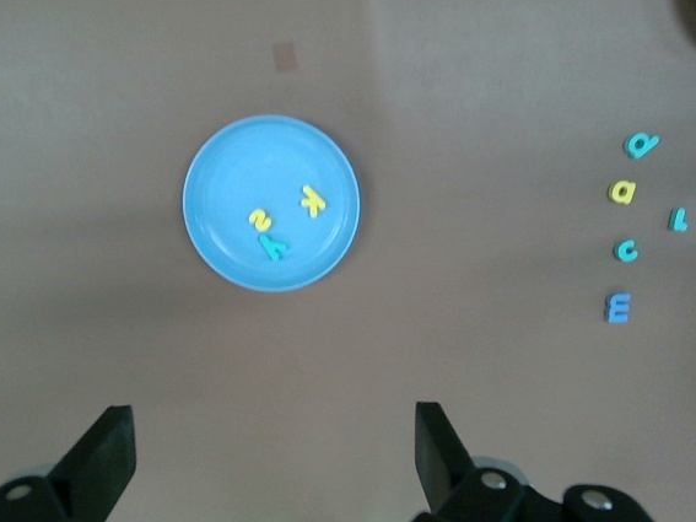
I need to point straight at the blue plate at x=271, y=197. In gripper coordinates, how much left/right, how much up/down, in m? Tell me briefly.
Move 0.031 m left and 0.069 m up.
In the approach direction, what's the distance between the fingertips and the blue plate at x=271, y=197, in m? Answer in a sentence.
The remaining forward travel before the fingers are even with the blue plate at x=271, y=197 is 0.392 m.
